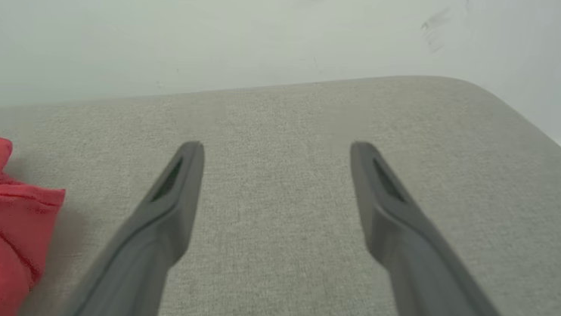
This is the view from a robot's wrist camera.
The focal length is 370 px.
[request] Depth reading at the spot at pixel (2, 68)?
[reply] 57.8 centimetres
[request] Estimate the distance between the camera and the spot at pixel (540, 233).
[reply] 27.2 centimetres
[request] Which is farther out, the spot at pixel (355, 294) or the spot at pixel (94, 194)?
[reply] The spot at pixel (94, 194)
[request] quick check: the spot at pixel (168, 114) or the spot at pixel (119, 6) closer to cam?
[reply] The spot at pixel (168, 114)
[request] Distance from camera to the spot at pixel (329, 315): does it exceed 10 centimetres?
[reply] Yes
